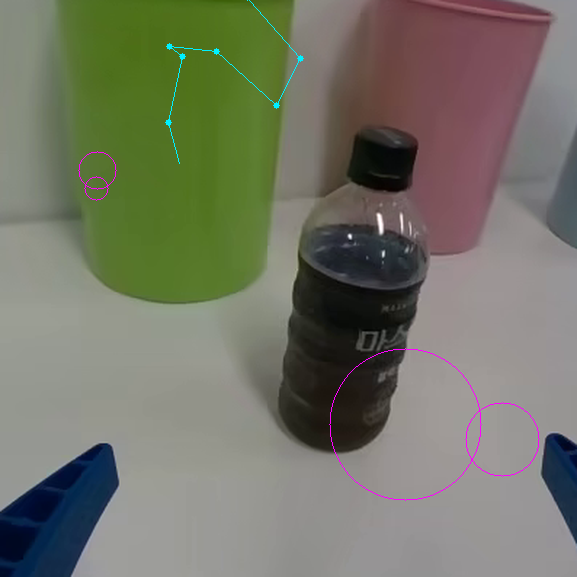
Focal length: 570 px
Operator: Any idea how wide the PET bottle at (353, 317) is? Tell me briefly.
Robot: Close to 63 millimeters.
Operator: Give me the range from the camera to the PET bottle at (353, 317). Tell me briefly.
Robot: Looks like 283 millimeters.
